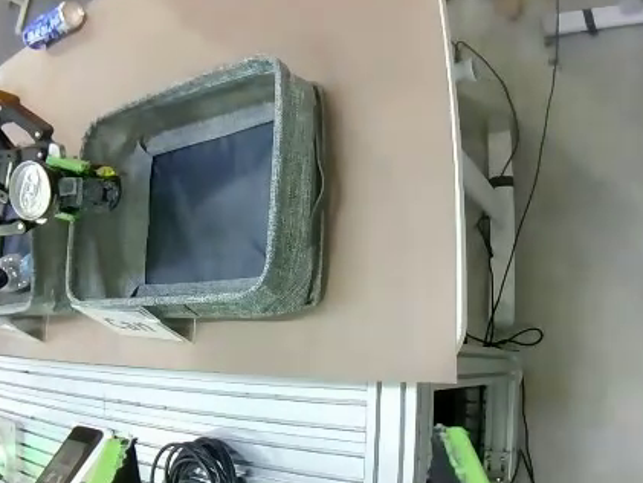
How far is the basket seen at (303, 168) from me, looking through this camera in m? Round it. 0.47 meters
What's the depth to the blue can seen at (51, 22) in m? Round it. 0.81 meters
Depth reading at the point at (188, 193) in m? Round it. 0.60 meters
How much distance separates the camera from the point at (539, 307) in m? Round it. 1.23 meters
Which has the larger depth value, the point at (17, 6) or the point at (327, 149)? The point at (17, 6)
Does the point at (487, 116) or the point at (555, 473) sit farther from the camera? The point at (487, 116)
